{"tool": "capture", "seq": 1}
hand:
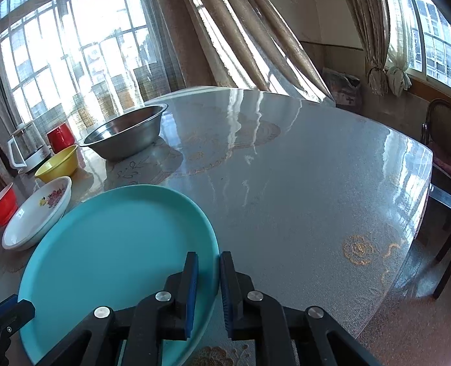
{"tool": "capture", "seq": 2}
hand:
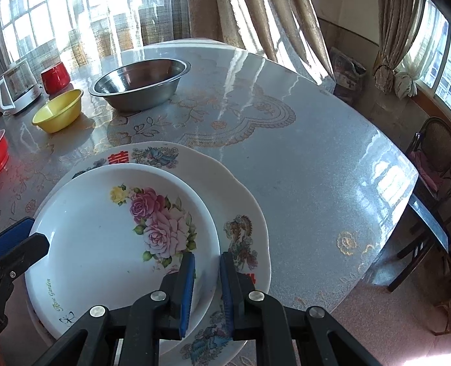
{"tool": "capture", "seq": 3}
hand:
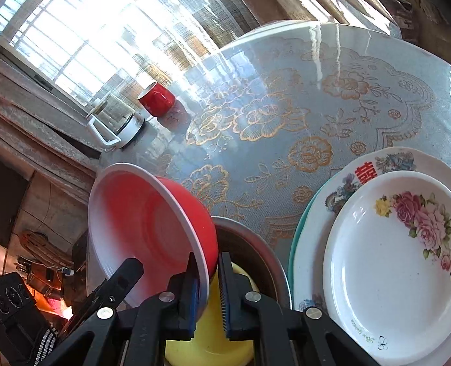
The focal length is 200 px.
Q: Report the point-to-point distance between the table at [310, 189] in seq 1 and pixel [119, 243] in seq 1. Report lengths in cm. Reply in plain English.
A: The distance of the table at [310, 189] in seq 1 from pixel [119, 243] in seq 1 is about 18.3 centimetres.
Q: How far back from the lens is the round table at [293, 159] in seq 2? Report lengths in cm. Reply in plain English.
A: The round table at [293, 159] in seq 2 is at a depth of 24.0 centimetres.
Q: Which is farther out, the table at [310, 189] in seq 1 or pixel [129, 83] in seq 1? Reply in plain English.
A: For the table at [310, 189] in seq 1 versus pixel [129, 83] in seq 1, the deeper object is pixel [129, 83] in seq 1.
